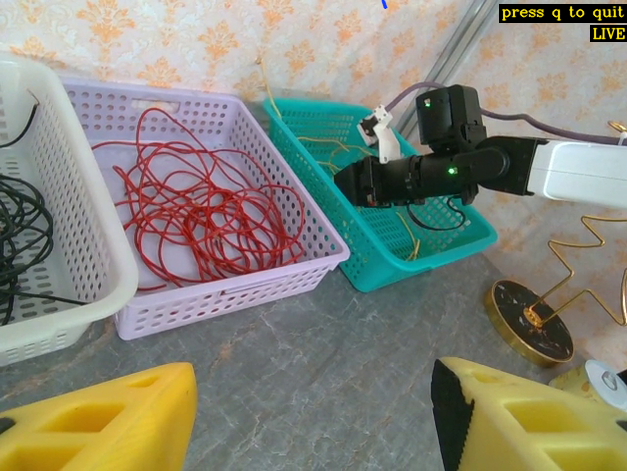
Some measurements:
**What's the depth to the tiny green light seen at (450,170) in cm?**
44.1 cm

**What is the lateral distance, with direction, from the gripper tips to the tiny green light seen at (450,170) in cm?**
right by 15.5 cm

